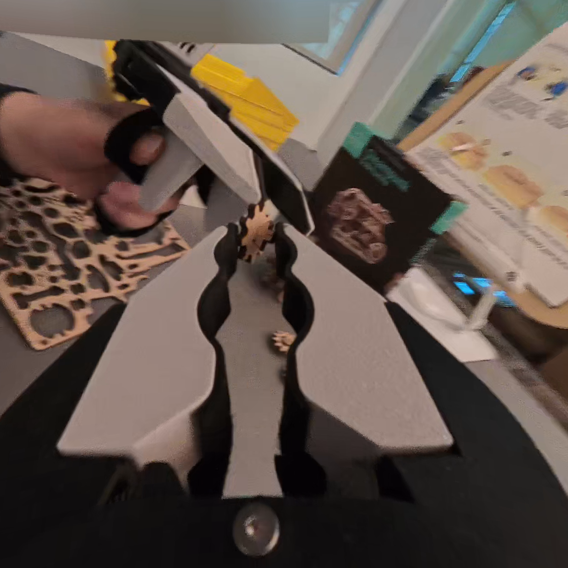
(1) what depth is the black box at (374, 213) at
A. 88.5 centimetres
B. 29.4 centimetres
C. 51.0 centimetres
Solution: C
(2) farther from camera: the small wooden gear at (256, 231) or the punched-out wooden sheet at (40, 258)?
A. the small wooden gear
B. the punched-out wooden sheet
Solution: B
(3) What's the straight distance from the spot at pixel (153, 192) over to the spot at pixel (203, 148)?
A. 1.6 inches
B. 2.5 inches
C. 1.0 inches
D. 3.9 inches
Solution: A
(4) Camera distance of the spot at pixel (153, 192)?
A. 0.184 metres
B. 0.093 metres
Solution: A
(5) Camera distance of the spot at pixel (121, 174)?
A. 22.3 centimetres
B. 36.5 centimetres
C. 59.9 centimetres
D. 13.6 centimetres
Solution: A
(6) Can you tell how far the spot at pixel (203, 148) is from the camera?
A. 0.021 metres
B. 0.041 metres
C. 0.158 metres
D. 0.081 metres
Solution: C
